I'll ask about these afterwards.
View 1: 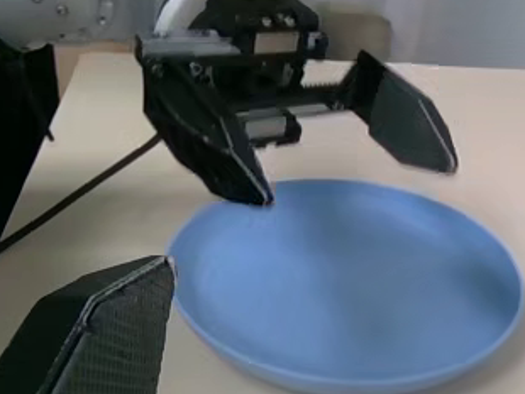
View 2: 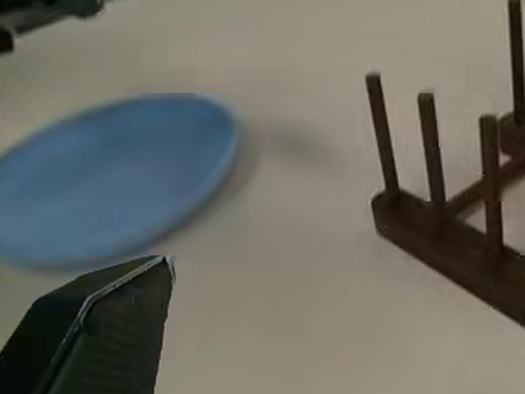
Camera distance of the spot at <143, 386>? 0.089 m.
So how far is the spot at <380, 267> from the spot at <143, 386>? 0.267 m.
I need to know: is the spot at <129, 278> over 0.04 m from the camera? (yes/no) Yes.
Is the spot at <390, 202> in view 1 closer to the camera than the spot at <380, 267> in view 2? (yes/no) No.
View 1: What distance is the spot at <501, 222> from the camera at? 0.441 m.
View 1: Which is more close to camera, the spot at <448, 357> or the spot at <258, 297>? The spot at <448, 357>.
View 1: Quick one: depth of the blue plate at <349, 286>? 0.357 m.
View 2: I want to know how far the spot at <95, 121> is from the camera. 0.537 m.
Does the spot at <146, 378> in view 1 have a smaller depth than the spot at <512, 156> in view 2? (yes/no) Yes.
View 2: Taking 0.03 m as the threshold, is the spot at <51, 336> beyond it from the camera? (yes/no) Yes.
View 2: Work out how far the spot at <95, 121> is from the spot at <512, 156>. 0.316 m.
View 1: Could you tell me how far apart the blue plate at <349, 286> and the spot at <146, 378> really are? 0.275 m.
